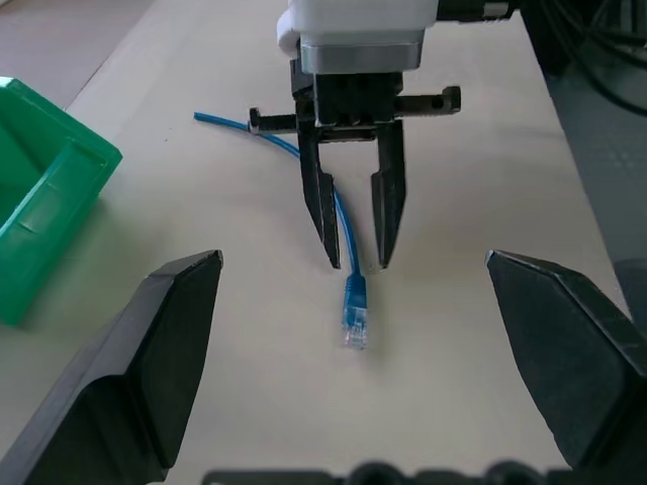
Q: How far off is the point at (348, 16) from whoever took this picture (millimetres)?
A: Depth: 127 millimetres.
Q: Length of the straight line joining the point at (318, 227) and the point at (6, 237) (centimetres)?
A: Somewhere around 16.0 centimetres.
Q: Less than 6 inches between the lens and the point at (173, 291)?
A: yes
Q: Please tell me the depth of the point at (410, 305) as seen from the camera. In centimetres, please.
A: Roughly 21.4 centimetres.
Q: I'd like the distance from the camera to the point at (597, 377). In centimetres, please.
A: Its depth is about 6.5 centimetres.
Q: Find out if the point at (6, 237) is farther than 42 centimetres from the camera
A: no
